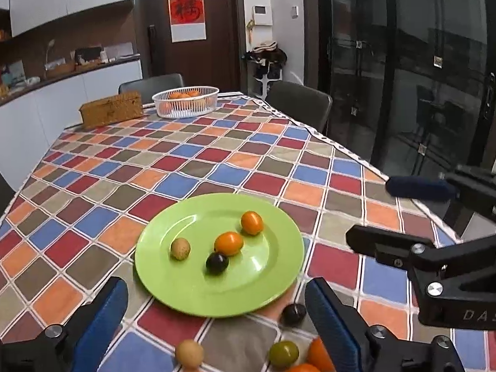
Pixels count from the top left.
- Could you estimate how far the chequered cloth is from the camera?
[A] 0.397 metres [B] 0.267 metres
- A
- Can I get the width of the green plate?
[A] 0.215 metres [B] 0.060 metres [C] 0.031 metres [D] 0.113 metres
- A
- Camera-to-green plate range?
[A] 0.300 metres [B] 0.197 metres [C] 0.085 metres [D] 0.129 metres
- A
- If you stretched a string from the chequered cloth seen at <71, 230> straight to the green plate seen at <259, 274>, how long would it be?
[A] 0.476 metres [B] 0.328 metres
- B
